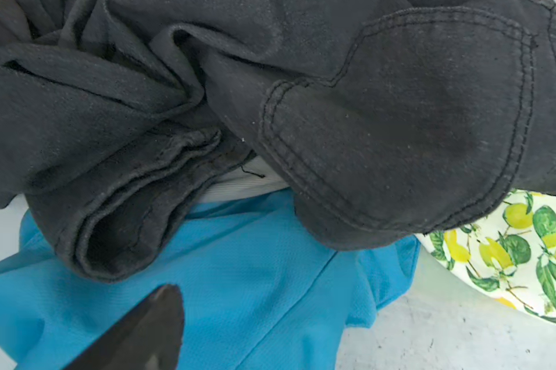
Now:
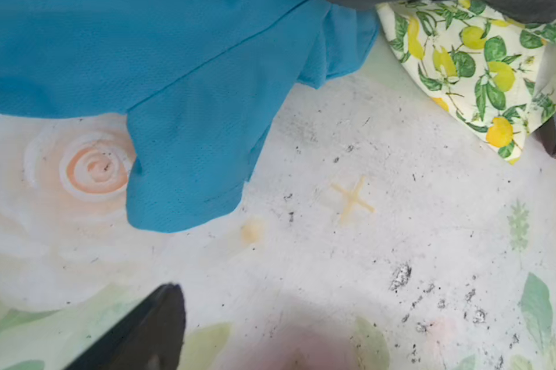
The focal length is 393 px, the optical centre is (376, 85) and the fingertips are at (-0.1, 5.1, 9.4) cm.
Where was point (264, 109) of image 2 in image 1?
out of view
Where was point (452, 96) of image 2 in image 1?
[514, 290]
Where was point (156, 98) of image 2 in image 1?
out of view
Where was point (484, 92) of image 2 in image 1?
[548, 274]
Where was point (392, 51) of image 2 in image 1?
[437, 261]
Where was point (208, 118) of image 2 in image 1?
out of view
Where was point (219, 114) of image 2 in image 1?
out of view
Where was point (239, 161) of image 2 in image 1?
out of view
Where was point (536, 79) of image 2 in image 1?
out of view
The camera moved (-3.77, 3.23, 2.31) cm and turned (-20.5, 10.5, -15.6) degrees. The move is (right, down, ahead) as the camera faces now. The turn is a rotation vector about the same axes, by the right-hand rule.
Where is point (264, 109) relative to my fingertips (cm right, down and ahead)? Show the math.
In image 1: out of view, so can't triangulate
Estimated depth ≈ 19.1 cm
Right of the camera = (x - centre x) × depth / focal length = (264 - 376) × 19.1 / 393 = -5.4 cm
Down from the camera = (y - centre y) × depth / focal length = (109 - 85) × 19.1 / 393 = 1.2 cm
From the fingertips = (right, down, depth) - fingertips = (-5.4, 1.2, 19.1) - (-0.1, 5.1, 9.4) = (-5.3, -3.9, 9.7) cm
If I closed now, would that point be between the fingertips? no
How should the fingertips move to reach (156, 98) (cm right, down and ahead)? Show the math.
In image 1: out of view, so can't triangulate
Estimated depth ≈ 16.7 cm
Right of the camera = (x - centre x) × depth / focal length = (156 - 376) × 16.7 / 393 = -9.3 cm
Down from the camera = (y - centre y) × depth / focal length = (98 - 85) × 16.7 / 393 = 0.6 cm
From the fingertips = (right, down, depth) - fingertips = (-9.3, 0.6, 16.7) - (-0.1, 5.1, 9.4) = (-9.2, -4.5, 7.3) cm
If I closed now, would that point be between the fingertips? no
